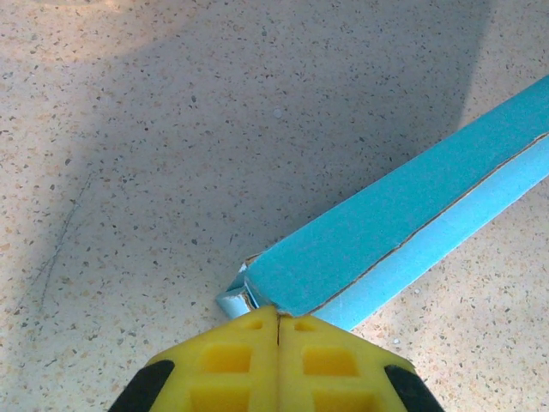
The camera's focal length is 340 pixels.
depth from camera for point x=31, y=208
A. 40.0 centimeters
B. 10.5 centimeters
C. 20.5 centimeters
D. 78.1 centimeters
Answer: C. 20.5 centimeters
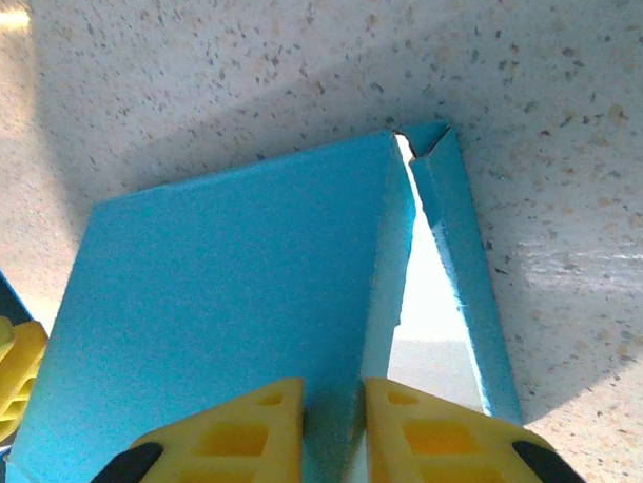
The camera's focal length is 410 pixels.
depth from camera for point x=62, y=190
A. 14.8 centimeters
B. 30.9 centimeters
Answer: B. 30.9 centimeters
